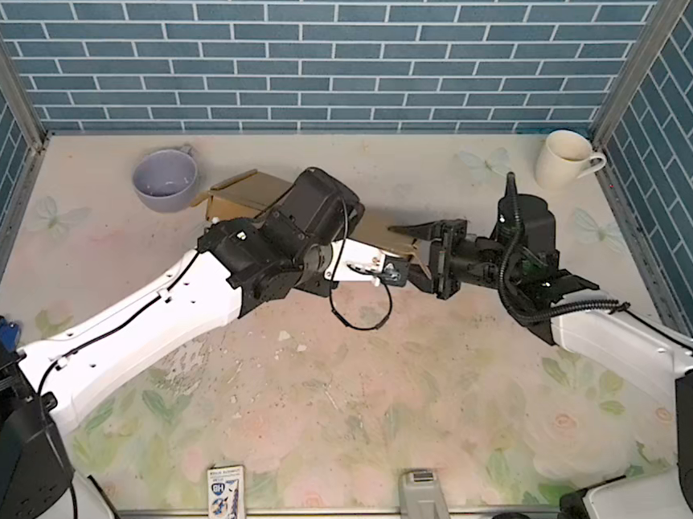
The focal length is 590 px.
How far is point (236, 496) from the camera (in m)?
0.79
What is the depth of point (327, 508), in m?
0.80
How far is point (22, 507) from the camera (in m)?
0.45
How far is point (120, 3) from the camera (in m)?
1.04
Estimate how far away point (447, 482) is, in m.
0.81
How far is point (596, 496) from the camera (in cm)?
63.8
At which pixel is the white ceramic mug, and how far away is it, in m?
(564, 157), 1.092 m
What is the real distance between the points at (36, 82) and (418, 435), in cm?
95.5
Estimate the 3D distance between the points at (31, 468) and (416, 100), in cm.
97.8
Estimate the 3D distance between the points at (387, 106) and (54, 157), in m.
0.70
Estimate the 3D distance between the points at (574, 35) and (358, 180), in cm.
48.1
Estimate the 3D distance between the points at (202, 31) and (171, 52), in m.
0.08
